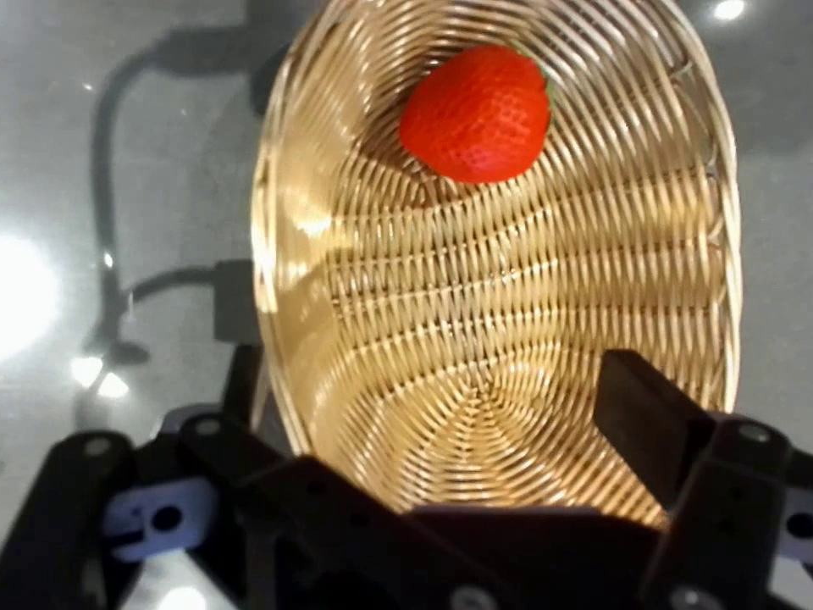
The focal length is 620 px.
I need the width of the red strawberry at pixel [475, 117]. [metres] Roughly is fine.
Around 0.05 m across.
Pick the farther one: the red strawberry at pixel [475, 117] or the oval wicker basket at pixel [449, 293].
the oval wicker basket
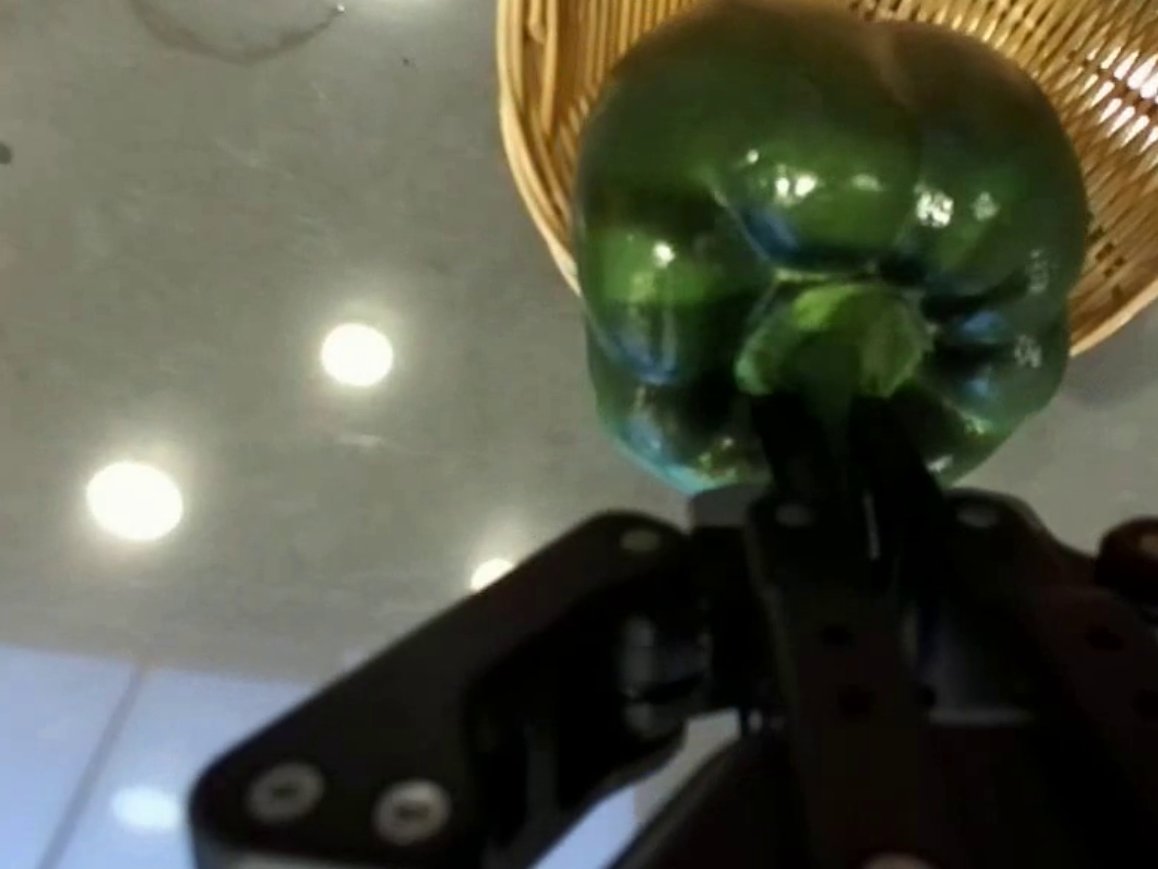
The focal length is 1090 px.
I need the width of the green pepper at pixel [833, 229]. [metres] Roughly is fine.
Around 0.08 m across.
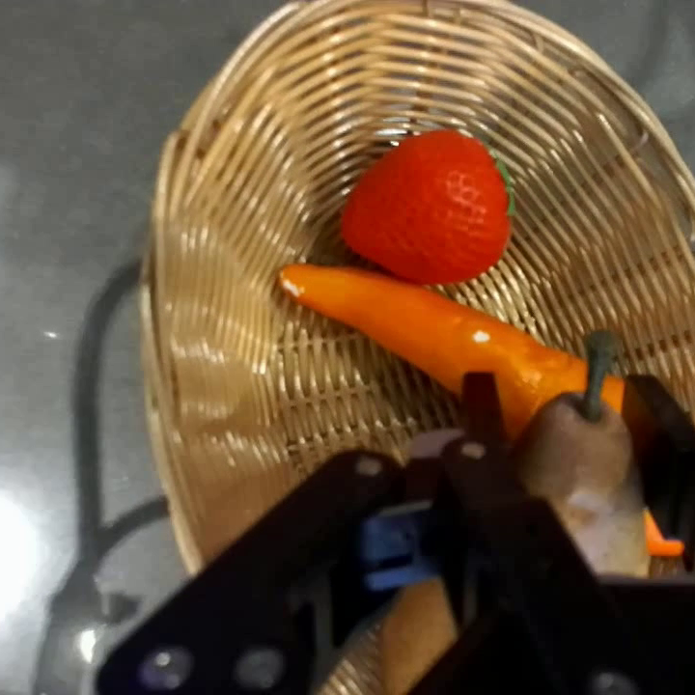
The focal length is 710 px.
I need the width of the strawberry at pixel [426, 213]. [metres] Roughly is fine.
Around 0.04 m across.
